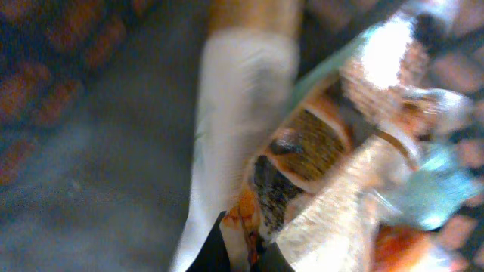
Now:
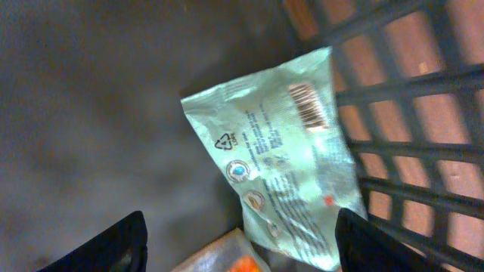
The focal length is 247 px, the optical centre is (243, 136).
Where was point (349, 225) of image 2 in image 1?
on the gripper
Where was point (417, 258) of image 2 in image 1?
on the gripper
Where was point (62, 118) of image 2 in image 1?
[161, 171]
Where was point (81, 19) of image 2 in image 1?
[147, 87]
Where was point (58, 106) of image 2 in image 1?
[155, 162]
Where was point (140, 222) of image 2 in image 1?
on the gripper
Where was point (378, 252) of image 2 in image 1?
on the gripper
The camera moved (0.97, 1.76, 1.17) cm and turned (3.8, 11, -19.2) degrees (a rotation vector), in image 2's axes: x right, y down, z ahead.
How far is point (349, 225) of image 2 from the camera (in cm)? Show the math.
Match in image 1: it moves with the camera, so can't triangulate
Depth by eye ≈ 8.4 cm
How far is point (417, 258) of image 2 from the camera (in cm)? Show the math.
Match in image 1: it moves with the camera, so can't triangulate
Depth by eye ≈ 5.9 cm
